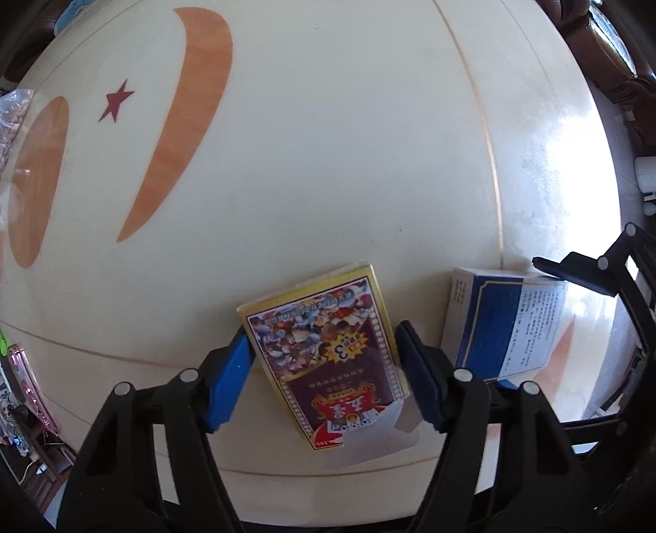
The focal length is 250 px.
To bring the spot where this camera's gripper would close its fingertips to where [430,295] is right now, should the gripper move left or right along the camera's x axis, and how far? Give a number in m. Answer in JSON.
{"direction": "right", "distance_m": 0.053}

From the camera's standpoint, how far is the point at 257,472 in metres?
0.134

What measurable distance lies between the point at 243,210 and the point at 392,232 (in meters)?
0.074

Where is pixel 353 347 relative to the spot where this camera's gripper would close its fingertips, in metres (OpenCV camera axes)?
(0.010, -0.001, -0.034)

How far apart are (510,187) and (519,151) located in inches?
1.15

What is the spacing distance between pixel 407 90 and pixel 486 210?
3.16 inches

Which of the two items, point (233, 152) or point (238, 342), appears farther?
point (233, 152)

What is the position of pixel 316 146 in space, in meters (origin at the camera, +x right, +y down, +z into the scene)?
(-0.006, -0.058, 0.115)

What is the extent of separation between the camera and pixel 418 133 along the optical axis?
11.4 centimetres

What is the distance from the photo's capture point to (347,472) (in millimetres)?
134

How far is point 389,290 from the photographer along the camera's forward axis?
0.122 m

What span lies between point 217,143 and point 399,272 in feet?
0.381

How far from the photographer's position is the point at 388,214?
118 mm

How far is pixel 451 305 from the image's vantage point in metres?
0.119

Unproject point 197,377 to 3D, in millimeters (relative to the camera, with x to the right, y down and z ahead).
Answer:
(-43, 37, 69)

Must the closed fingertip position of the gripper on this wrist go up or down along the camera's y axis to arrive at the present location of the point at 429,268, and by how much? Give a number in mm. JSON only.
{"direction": "up", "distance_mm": 33}

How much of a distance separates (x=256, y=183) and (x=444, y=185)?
0.312 ft

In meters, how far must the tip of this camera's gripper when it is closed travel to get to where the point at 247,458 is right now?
0.118

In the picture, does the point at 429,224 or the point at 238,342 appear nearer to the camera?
the point at 238,342

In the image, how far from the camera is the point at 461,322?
105mm

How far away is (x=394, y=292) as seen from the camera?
12.2cm

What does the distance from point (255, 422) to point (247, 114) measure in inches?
7.02

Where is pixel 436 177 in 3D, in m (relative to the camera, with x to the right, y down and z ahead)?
(0.055, -0.044, 0.117)

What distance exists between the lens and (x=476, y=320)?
99 millimetres
